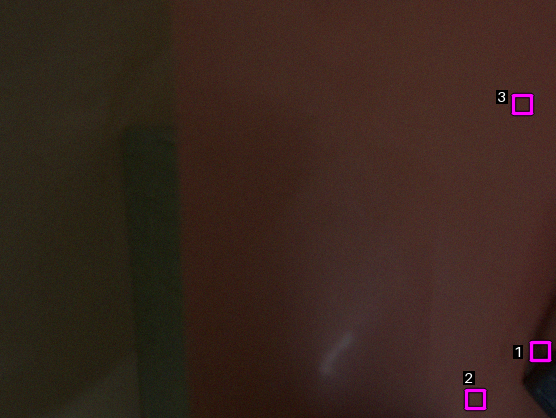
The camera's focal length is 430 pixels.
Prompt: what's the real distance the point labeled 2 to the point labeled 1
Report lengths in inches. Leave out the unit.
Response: 1.6

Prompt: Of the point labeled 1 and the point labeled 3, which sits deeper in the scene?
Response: point labeled 1

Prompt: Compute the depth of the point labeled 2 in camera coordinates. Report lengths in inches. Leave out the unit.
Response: 3.9

